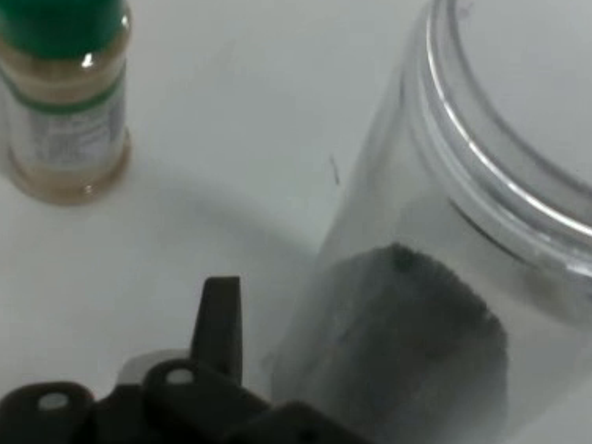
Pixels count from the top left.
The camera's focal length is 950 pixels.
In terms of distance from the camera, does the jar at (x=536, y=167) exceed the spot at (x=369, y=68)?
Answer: No.
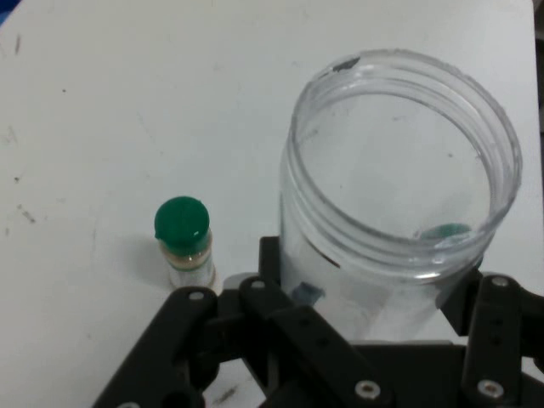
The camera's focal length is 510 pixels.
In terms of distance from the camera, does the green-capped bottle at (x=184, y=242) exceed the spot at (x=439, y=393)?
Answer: Yes.
